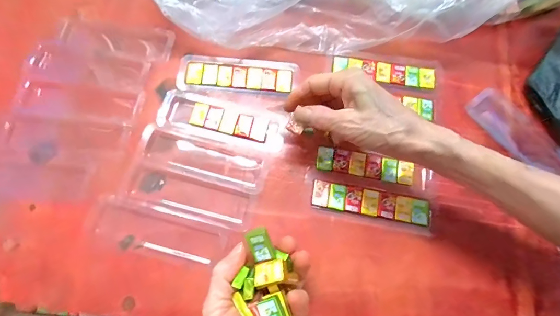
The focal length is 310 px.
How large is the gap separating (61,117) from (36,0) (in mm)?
180

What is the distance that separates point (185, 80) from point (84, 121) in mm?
119

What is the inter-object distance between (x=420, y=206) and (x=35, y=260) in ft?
1.27

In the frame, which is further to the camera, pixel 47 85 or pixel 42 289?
pixel 47 85

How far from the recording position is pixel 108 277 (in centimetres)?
30.2

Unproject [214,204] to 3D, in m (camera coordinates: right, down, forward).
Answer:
(-0.067, 0.047, 0.321)

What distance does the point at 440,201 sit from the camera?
1.075 feet

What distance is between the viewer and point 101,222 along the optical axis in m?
0.31

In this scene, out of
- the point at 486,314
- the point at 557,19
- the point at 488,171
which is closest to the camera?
the point at 488,171

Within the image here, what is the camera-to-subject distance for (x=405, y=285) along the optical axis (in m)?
0.30

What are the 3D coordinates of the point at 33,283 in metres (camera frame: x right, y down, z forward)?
(-0.237, 0.120, 0.301)

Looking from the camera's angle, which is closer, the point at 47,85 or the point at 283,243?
the point at 283,243

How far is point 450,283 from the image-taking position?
0.30 metres

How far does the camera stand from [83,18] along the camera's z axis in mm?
390

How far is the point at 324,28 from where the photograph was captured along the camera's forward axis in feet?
1.27

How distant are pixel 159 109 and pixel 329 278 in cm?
25.4

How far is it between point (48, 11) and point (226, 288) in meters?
0.41

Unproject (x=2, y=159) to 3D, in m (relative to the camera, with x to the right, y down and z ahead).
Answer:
(-0.292, 0.002, 0.329)

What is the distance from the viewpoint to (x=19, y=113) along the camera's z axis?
0.35 meters

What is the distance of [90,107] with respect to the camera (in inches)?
13.82

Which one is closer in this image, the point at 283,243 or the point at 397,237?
the point at 283,243

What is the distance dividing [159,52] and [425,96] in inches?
12.47

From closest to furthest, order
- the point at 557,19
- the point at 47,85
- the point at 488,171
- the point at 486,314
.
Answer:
the point at 488,171
the point at 486,314
the point at 47,85
the point at 557,19
